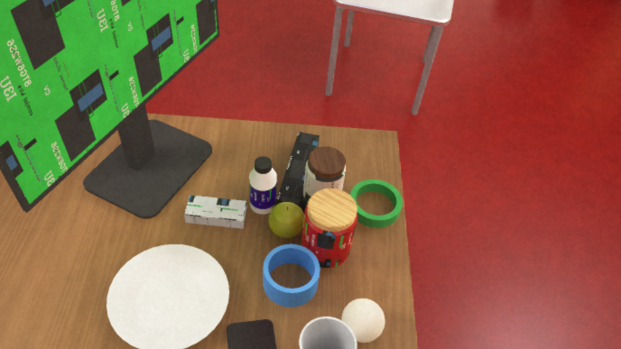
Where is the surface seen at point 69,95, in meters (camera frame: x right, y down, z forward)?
(-0.347, -0.115, 0.762)

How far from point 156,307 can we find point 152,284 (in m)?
0.043

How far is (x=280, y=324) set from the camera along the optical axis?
84.8cm

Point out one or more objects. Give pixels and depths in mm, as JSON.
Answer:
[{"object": "box", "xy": [297, 169], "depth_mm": 1021}, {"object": "bottle", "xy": [263, 186], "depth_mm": 930}]

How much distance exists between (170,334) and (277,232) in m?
0.246

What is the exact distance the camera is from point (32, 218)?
944mm

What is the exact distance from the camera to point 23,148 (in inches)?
28.24

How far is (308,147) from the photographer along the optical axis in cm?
106.1

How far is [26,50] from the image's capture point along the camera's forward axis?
2.178ft

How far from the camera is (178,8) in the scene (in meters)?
0.925

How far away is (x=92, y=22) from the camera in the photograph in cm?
75.1

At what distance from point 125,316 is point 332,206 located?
37.1cm

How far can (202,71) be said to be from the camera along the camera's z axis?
7.979ft

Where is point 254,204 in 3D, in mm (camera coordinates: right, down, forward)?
(-104, 55, 975)

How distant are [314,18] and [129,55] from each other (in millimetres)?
2036
